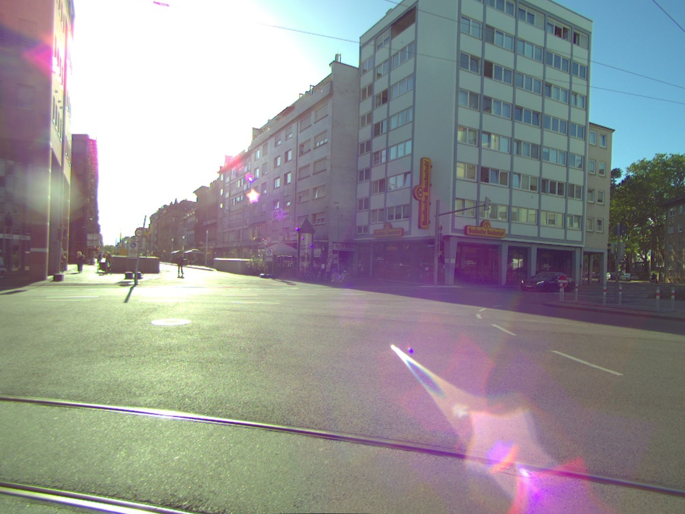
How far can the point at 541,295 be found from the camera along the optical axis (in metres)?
25.7

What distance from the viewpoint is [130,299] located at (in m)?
11.9

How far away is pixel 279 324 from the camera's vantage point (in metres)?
8.95

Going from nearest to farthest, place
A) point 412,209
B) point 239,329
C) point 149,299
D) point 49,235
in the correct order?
point 239,329 < point 149,299 < point 49,235 < point 412,209

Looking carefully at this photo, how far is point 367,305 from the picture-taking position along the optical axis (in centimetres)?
1340

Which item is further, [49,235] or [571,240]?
[571,240]

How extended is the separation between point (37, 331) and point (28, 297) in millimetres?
5948

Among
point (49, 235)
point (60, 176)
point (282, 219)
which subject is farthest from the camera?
point (282, 219)

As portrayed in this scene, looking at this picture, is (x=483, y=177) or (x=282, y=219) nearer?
(x=483, y=177)

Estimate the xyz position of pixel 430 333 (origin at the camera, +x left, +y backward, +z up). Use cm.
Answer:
(-183, -883, -152)

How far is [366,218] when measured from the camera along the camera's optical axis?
142 feet

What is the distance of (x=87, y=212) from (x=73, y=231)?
12.7 ft

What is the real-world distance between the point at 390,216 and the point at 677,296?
892 inches

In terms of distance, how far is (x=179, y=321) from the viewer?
8.68m

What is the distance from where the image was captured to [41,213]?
2119cm

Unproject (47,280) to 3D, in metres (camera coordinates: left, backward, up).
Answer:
(13.18, -18.36, -1.02)

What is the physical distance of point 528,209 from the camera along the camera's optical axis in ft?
127

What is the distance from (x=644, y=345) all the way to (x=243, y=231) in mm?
65719

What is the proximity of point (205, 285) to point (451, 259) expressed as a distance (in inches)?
822

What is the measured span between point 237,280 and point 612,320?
19.6 metres

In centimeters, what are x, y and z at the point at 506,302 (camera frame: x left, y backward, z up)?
(-754, -1973, -201)

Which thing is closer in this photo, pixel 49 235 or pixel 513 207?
pixel 49 235

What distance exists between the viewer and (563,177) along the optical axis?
40872mm
